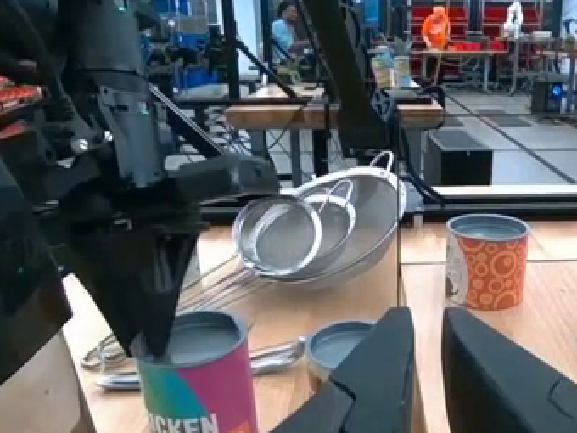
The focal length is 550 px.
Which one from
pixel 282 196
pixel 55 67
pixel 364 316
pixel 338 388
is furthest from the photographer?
pixel 282 196

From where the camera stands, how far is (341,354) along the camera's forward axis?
0.358 metres

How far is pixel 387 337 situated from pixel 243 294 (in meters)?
0.480

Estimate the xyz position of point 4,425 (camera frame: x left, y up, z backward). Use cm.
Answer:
(6.5, -4.9, -13.8)

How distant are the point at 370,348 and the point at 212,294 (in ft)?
1.586

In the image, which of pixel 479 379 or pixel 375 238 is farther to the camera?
pixel 375 238

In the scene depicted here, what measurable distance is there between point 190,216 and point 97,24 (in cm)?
11.1

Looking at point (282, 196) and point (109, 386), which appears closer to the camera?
point (109, 386)

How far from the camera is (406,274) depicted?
48.6 cm

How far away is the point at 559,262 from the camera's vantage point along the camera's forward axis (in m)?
0.485

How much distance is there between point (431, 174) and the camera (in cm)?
252.0

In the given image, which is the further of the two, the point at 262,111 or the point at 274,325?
the point at 262,111

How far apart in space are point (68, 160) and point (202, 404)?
0.143m

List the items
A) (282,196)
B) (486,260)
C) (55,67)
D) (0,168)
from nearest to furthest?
(0,168) → (55,67) → (486,260) → (282,196)

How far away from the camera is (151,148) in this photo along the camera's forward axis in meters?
0.315

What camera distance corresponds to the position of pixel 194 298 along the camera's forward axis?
0.557m

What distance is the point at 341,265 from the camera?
530mm

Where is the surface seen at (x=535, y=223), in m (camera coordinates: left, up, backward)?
(-0.337, -0.009, -0.713)

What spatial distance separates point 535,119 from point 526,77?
42.9 centimetres

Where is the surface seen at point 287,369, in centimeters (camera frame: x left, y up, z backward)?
(0.0, -11.9, -43.1)

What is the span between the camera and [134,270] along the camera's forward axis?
314mm

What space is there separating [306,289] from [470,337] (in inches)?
18.92

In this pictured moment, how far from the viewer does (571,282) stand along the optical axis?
1.436 ft
